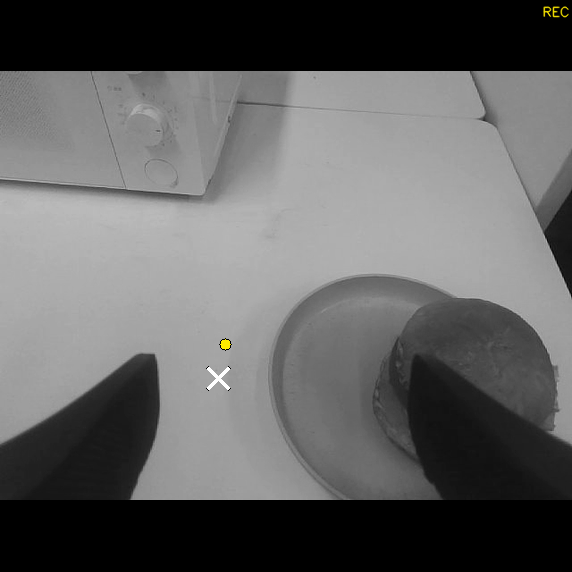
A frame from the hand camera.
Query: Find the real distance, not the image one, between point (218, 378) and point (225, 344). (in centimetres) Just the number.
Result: 3.4
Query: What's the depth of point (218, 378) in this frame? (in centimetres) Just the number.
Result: 38.1
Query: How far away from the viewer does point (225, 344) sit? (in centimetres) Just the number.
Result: 40.4
